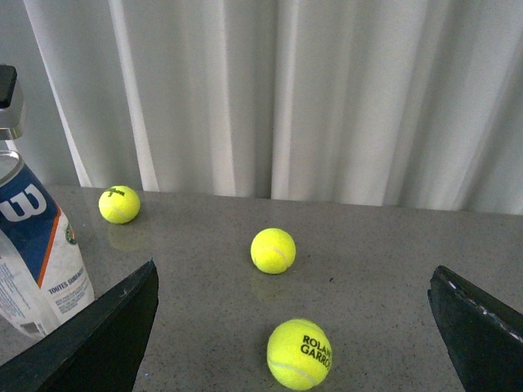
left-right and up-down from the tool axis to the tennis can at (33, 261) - 7.7 inches to the left, then 4.2 inches down
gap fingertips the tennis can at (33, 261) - 10.1 inches
